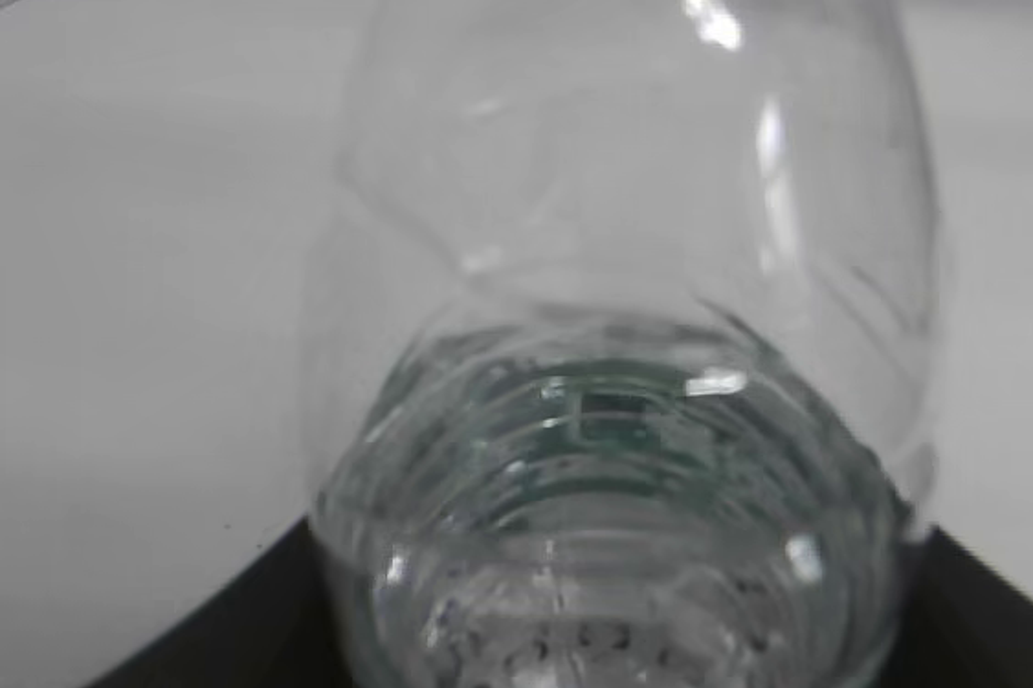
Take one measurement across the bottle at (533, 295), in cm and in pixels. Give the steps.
Actual size ≈ 20.2 cm
Opposite edges: (307, 295), (933, 295)
Size in pixels = 933 − 307 = 626 px
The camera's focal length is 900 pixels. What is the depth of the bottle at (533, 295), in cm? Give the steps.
Distance = focal length × actual size ÷ size in pixels = 900 × 20.2 ÷ 626 = 29.0 cm
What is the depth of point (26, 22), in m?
0.461
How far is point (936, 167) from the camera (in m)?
0.365
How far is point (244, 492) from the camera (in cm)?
21.7
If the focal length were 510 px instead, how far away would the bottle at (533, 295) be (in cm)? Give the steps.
Distance = focal length × actual size ÷ size in pixels = 510 × 20.2 ÷ 626 = 16.5 cm
